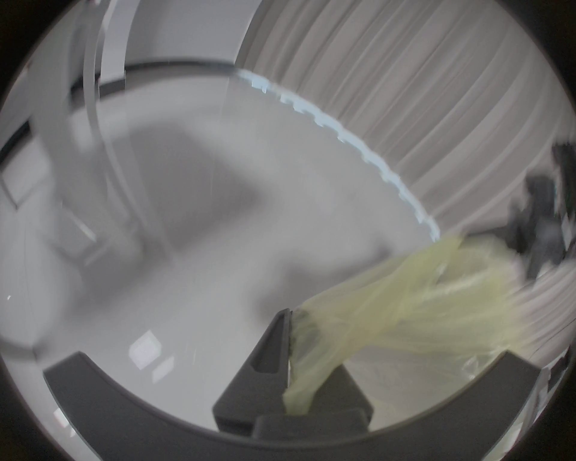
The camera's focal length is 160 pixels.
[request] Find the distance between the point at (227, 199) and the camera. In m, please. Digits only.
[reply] 0.291
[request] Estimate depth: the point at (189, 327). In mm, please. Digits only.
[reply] 161
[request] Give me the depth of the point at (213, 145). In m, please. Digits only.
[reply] 0.358
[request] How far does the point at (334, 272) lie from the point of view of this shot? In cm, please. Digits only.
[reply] 30.8
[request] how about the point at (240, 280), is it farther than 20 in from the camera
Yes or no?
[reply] no
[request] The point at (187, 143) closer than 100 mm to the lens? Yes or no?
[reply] no
